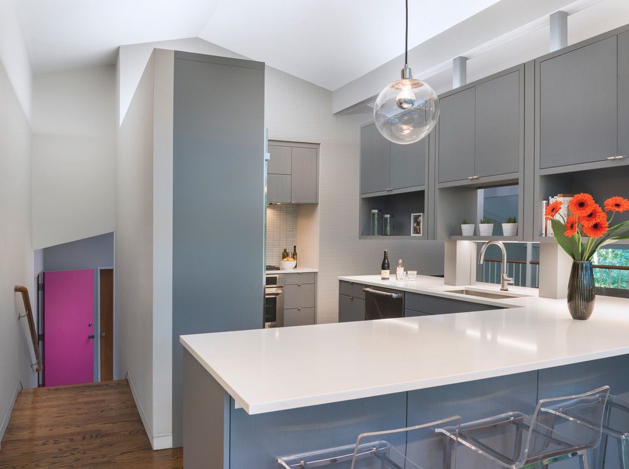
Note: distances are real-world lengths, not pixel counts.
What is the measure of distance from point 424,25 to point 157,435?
392 cm

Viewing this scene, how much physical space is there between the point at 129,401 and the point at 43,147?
3401mm

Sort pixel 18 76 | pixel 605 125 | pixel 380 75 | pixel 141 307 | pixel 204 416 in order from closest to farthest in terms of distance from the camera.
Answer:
pixel 204 416 < pixel 605 125 < pixel 141 307 < pixel 18 76 < pixel 380 75

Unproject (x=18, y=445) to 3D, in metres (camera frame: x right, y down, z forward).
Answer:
(-1.80, 1.28, 2.94)

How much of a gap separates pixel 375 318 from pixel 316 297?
1935mm

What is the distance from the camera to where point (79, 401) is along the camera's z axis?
12.3 feet

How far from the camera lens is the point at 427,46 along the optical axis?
467cm

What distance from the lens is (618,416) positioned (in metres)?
2.12

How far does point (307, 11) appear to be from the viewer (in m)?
4.59

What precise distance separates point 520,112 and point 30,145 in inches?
197

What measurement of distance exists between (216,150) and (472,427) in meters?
2.15

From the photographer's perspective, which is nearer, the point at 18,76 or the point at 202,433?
the point at 202,433

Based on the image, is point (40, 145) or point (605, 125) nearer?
point (605, 125)

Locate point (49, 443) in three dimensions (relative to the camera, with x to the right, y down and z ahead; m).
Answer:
(-1.62, 1.29, 2.97)

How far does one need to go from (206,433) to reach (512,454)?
1.09m

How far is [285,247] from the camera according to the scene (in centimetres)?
643

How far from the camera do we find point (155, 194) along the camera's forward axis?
9.46 feet

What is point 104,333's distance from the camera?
6.85 meters

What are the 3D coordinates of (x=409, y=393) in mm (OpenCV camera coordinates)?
(320, 534, 1632)

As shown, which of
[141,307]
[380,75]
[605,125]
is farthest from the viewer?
[380,75]

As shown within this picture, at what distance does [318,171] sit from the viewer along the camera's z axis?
615 cm

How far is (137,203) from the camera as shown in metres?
3.63
